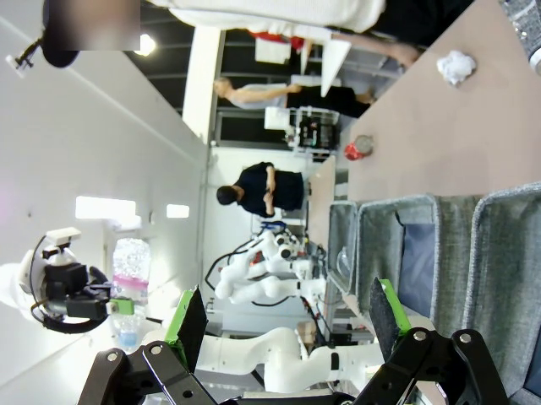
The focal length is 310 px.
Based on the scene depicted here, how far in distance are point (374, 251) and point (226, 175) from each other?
590.9 centimetres

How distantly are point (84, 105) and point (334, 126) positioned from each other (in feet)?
12.768

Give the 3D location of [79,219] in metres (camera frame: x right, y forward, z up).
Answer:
(-1.473, 2.108, -0.072)

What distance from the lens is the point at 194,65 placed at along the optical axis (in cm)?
567.0

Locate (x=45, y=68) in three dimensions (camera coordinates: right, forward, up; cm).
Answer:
(-146.4, 148.9, 93.0)

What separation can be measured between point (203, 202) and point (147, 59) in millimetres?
3270

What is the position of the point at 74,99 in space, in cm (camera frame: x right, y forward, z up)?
(-146.1, 190.8, 83.4)

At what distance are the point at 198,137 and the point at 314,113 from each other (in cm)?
227.2

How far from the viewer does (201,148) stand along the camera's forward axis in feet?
19.719

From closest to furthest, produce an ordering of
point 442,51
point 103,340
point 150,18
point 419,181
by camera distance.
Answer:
point 442,51 → point 419,181 → point 103,340 → point 150,18

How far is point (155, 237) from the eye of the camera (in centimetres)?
375.8

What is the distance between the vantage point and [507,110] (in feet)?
0.890

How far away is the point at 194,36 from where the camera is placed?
5595 millimetres

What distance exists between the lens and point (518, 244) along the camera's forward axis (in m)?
0.230

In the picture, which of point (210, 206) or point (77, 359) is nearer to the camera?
point (77, 359)

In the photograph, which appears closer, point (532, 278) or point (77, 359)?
point (532, 278)

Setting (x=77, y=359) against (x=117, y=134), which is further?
(x=117, y=134)

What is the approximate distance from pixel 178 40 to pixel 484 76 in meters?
6.515

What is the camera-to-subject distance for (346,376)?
32.41 inches

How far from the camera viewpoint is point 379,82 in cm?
309.1

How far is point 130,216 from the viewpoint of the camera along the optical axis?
3.038 m

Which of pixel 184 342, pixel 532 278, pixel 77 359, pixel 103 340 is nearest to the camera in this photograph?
pixel 184 342

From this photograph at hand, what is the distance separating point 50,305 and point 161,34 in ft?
21.712
